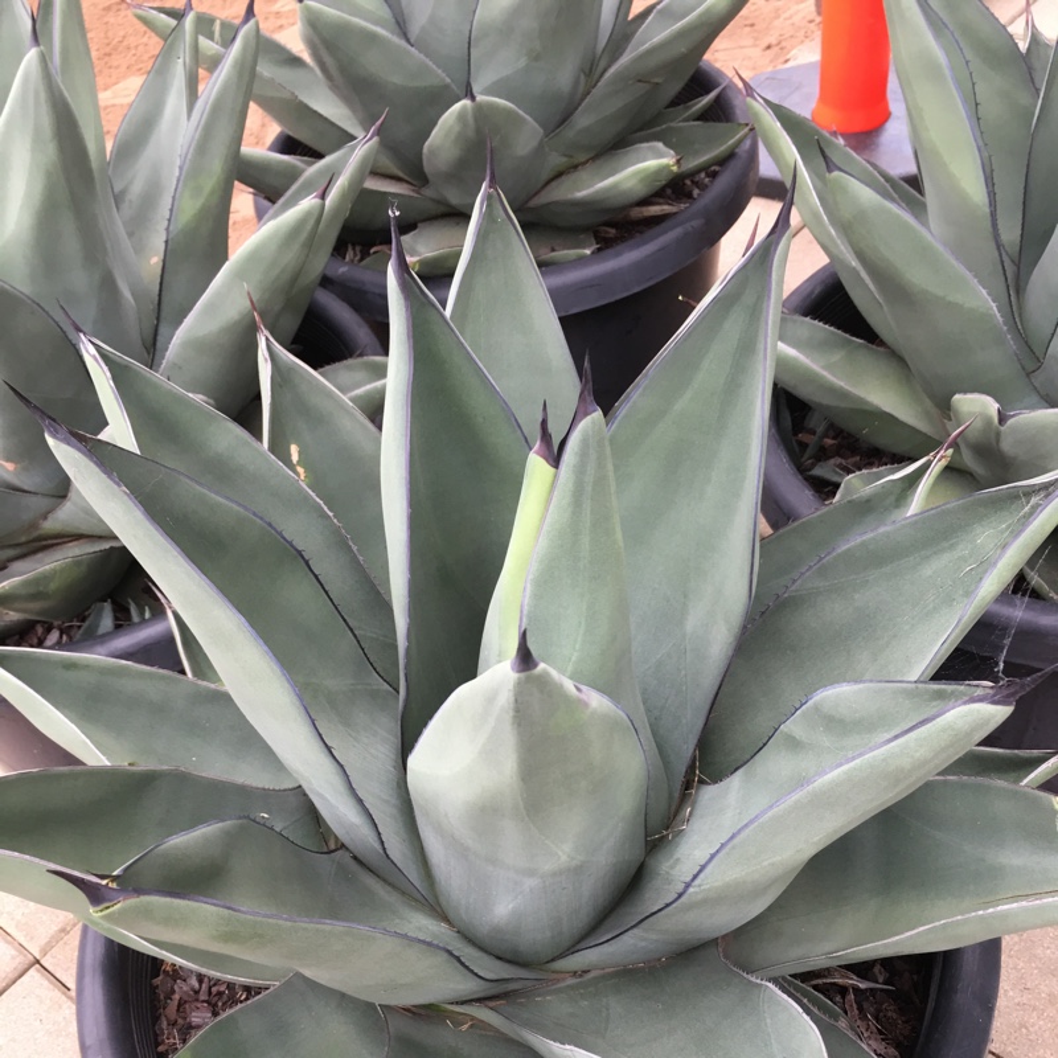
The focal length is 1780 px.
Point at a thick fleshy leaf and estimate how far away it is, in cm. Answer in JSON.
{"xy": [694, 493], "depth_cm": 68.8}
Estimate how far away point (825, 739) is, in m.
0.63
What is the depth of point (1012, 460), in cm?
89.0
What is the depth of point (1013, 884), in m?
0.65
